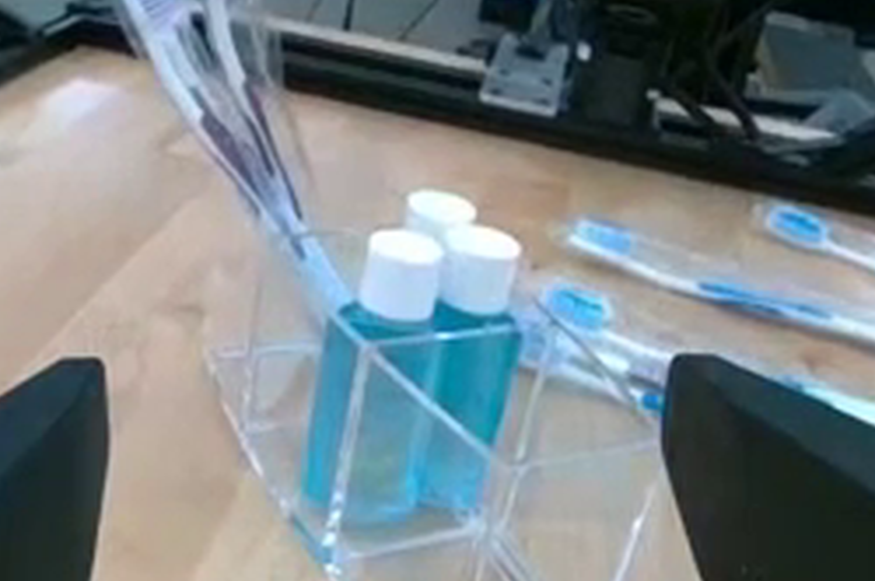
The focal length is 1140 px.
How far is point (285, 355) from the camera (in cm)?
43.5
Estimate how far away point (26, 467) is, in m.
0.082
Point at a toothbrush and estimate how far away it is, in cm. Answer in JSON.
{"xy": [799, 225], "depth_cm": 62.2}
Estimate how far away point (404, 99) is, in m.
0.709
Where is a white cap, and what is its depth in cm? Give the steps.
Pixel: (400, 253)
Endpoints: (393, 320), (409, 234)
Span in the image = sqrt((409 - 393)^2 + (320 - 234)^2) = 87 px
Real span ≈ 2.6 cm
Distance = focal length * real span / span in the image = 1140 * 2.6 / 87 = 34.1 cm
